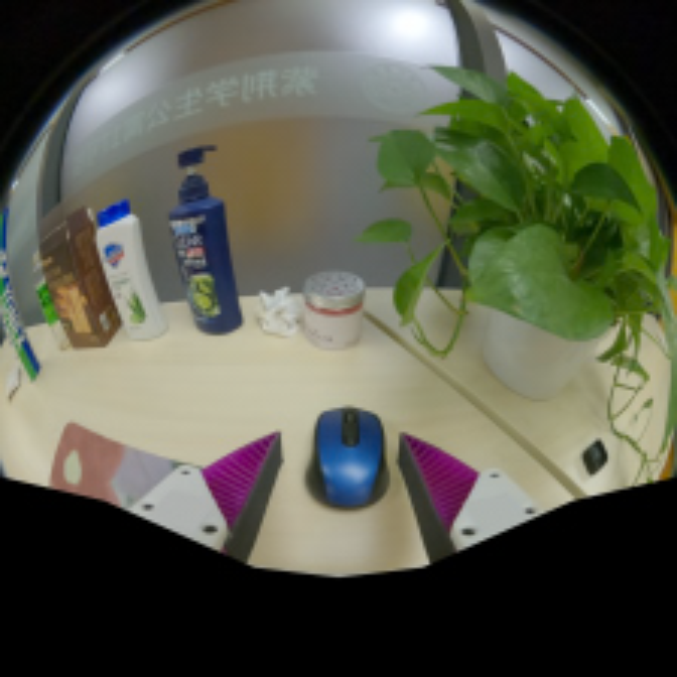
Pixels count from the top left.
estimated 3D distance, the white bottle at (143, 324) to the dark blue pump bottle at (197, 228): 17.0 centimetres.
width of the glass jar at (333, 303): 6.3 centimetres.
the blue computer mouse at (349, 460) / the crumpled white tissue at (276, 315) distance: 21.1 centimetres.
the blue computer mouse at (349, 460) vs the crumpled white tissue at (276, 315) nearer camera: The blue computer mouse.
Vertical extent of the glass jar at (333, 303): 7.3 centimetres.
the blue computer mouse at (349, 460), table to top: 4.0 centimetres.
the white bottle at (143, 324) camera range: 29.5 centimetres.
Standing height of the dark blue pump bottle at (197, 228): 19.6 centimetres.
